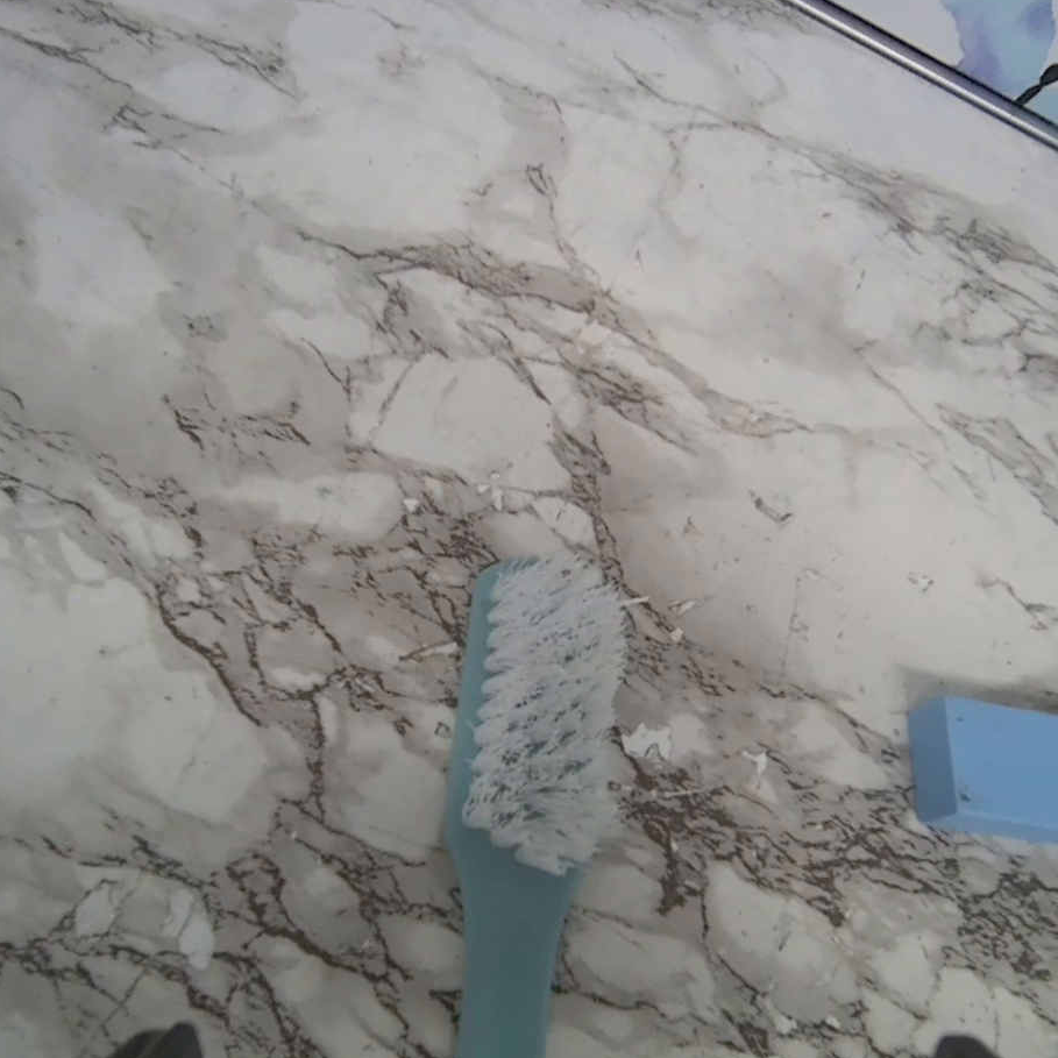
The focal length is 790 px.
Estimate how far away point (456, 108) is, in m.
0.263
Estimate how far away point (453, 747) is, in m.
0.178
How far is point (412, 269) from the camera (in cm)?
23.2
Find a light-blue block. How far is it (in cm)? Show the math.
Location: (1029, 774)
Opposite edges: (1029, 839), (1047, 714)
Span in the image = √((1047 - 1029)² + (839 - 714)²) = 126 px
Real span ≈ 3.1 cm
Depth = focal length × real span / span in the image = 790 × 3.1 / 126 = 19.4 cm
